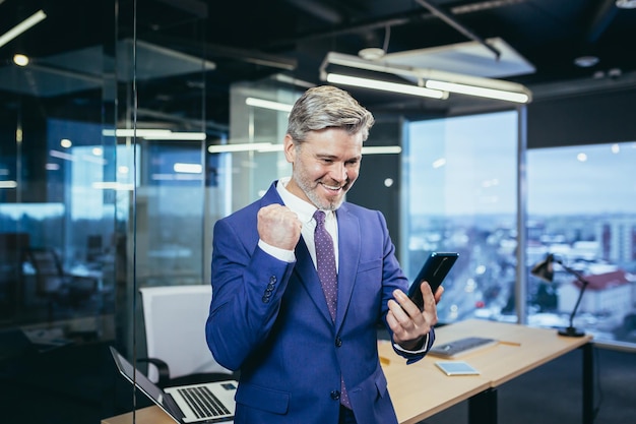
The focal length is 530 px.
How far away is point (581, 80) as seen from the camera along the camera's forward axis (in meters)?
6.67

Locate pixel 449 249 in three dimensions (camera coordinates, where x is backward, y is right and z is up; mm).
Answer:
(-7238, 1781, -509)

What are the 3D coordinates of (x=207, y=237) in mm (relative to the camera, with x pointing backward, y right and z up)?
(-5242, -1081, -249)

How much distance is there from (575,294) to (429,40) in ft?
12.5

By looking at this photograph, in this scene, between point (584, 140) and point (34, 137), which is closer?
point (34, 137)

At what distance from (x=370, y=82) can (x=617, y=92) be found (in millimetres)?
4237

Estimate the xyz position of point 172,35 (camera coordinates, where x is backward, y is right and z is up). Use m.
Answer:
(-4.64, -1.27, 1.54)

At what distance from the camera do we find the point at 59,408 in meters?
4.07

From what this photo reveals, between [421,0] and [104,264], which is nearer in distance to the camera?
[421,0]

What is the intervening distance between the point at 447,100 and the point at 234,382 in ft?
19.1

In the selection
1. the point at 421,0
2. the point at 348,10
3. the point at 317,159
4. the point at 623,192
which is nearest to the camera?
the point at 317,159

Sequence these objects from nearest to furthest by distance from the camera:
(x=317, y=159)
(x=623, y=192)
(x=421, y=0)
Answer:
(x=317, y=159) < (x=421, y=0) < (x=623, y=192)

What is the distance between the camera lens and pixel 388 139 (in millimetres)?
6609

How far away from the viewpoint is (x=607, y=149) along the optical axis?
6652mm

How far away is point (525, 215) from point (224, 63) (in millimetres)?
4360

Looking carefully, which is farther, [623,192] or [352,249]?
[623,192]

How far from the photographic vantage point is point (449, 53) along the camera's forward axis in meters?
5.48

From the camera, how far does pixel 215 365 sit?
3184 mm

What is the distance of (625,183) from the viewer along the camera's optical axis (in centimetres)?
660

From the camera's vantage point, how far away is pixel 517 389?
16.3ft

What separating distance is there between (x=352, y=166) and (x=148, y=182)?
4.01 metres

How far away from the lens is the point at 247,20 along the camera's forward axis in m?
5.12

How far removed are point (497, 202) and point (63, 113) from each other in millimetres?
5361
